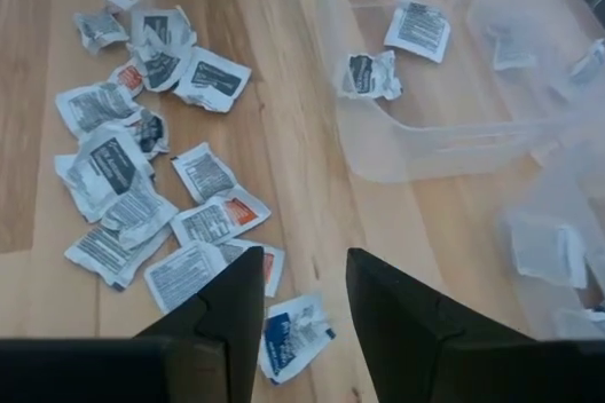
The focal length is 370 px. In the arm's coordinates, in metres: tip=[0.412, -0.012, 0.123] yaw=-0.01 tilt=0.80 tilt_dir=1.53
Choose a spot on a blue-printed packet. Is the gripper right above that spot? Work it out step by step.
Blue-printed packet: pixel (291, 328)
Spot straight below the gripper: (279, 317)
Offset right in the image: about 0.007 m
Offset up in the image: about -0.006 m
Image right, in the arm's axes = (cos(yaw), sin(yaw)) = (cos(-0.01), sin(-0.01)) = (1.000, -0.010)
Image up, in the arm's axes = (-sin(yaw), cos(yaw)) = (0.010, 1.000)
Move = offset right * image right + offset up * image up = 0.007 * (1.000, -0.010) + (-0.006) * (0.010, 1.000) = (0.007, -0.006) m
Goal = tip + move = (0.412, -0.012) + (0.007, -0.006) = (0.419, -0.018) m
Length of the move = sqrt(0.007^2 + (-0.006)^2) = 0.009 m
Lined up (within 0.02 m)? 0.009 < 0.02, so yes
